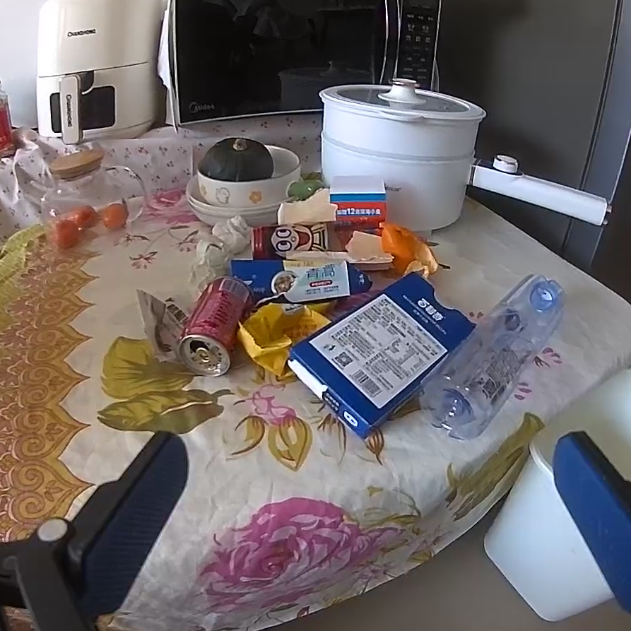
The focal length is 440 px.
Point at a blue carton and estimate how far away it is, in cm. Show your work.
Pixel: (381, 357)
Endpoints: (351, 310), (419, 387)
Size in the image = sqrt((419 - 351)^2 + (387 - 310)^2) = 103 px
Real size: about 8.8 cm
Distance = focal length * real size / size in the image = 440 * 8.8 / 103 = 37.6 cm
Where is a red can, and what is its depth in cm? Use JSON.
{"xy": [215, 328], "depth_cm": 34.6}
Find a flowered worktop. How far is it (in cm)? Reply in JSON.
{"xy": [56, 321], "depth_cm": 39.5}
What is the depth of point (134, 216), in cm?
59.3
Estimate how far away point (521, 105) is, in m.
0.732
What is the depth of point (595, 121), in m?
0.586
